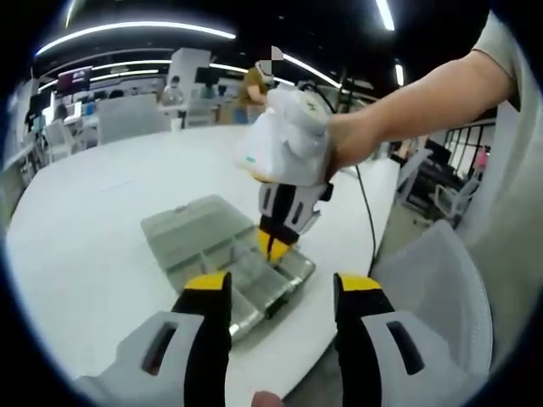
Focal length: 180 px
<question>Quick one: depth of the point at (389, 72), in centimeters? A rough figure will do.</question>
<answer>309 centimeters</answer>
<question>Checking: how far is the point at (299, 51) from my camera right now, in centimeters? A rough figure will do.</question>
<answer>344 centimeters</answer>
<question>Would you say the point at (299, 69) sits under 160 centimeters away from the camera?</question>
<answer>no</answer>
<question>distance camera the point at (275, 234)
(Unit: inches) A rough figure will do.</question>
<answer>9 inches</answer>
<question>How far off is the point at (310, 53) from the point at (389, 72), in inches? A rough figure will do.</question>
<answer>82 inches</answer>
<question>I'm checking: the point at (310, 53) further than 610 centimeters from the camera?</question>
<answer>no</answer>
